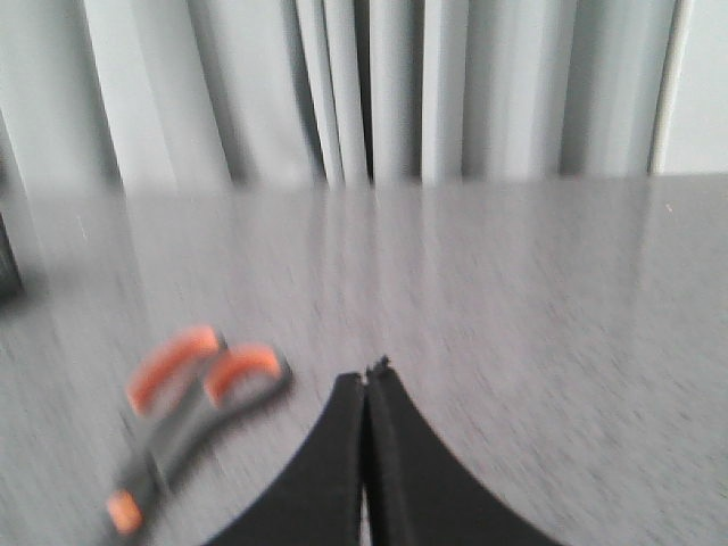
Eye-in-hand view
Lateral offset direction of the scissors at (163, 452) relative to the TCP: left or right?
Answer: left
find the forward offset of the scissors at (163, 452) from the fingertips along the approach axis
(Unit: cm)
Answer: 9.9 centimeters
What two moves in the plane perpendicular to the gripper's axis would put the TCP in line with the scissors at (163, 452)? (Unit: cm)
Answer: 8.7 centimeters left; 9.0 centimeters down
